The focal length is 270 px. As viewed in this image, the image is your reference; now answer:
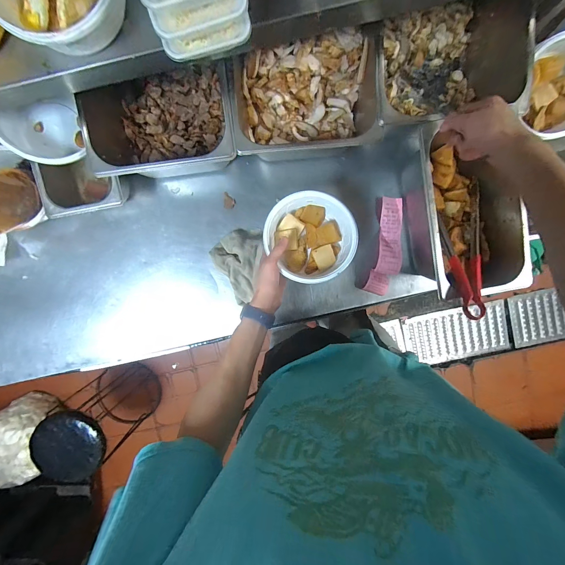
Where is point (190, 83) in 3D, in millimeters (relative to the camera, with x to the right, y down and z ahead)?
(-203, -442, 591)

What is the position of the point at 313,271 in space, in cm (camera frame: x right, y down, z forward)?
(6.2, -2.2, 53.2)

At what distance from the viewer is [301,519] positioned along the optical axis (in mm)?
200

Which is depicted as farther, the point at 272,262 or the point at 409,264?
the point at 409,264

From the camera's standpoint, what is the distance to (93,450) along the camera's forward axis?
1.06 metres

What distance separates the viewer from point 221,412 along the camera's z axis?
0.41 m

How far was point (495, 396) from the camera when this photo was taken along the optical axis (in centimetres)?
164.3

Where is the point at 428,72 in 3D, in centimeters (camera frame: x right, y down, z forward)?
(31.8, -45.9, 58.1)

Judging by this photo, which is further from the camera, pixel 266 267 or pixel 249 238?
pixel 249 238

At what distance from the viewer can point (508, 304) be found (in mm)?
1450

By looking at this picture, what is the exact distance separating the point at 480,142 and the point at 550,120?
363 millimetres

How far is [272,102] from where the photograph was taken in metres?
0.56

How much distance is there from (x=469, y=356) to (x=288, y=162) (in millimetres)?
1553

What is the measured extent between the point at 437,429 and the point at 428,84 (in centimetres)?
68.4

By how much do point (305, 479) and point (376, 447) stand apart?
0.07m

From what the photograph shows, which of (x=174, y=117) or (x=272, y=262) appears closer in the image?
(x=272, y=262)

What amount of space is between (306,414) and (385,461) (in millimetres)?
127

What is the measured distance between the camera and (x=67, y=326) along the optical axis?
0.65 m

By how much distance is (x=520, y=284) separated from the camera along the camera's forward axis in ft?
1.63

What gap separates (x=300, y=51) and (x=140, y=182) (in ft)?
1.43

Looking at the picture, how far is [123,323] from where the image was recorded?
0.70 metres

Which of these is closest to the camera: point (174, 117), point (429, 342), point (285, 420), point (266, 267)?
point (285, 420)

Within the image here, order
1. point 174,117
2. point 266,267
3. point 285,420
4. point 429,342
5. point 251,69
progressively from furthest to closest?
point 429,342, point 174,117, point 251,69, point 266,267, point 285,420
